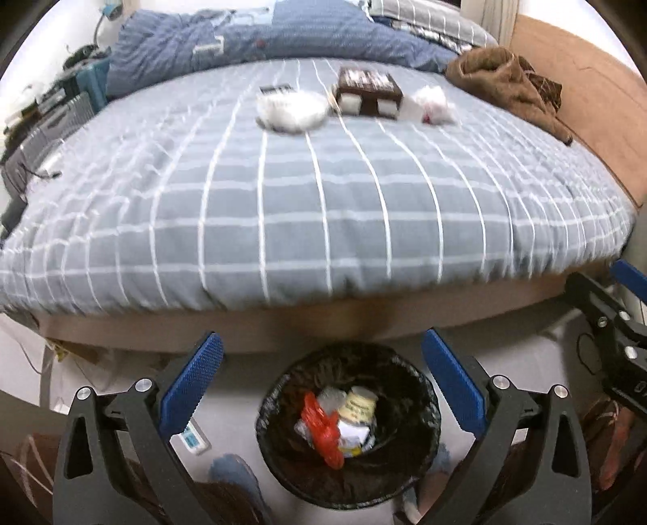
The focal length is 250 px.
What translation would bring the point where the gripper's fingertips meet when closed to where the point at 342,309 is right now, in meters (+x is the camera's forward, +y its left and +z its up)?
(0.136, -0.023, -0.012)

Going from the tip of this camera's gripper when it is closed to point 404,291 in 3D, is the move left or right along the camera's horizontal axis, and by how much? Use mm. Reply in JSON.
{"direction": "right", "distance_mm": 73}

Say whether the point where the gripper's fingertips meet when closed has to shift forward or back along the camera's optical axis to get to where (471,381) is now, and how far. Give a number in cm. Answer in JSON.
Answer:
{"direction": "back", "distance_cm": 6.4}

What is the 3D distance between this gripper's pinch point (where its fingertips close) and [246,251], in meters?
0.086

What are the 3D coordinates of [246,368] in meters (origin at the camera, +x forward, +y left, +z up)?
(0.592, 0.195, -0.269)

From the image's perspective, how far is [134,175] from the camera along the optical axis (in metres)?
0.204

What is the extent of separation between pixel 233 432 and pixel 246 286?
535 millimetres

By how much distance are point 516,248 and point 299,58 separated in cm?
95.2

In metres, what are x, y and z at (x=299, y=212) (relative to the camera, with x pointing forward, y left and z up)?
(0.188, 0.017, 0.041)

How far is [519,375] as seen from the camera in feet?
1.809

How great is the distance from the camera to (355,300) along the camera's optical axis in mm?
252

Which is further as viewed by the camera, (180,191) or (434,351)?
(180,191)

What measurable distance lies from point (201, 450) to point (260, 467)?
0.153m

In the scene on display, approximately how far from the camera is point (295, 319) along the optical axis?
10.86 inches

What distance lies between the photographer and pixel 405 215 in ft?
0.619

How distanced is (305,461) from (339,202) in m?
0.450

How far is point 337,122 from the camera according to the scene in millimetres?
283

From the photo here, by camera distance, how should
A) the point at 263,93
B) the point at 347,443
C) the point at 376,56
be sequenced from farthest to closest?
the point at 376,56
the point at 347,443
the point at 263,93

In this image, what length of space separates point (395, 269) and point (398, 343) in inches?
20.05

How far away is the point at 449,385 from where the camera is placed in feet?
0.262

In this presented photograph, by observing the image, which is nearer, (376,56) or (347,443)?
(347,443)

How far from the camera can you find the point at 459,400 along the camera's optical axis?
0.070m

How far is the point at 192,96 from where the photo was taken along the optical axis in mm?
414

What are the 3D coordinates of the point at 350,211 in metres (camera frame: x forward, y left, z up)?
(0.188, -0.023, 0.042)

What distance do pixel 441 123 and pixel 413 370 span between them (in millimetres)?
393

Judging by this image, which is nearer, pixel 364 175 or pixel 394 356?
pixel 364 175

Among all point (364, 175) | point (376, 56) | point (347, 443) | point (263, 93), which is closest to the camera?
point (364, 175)
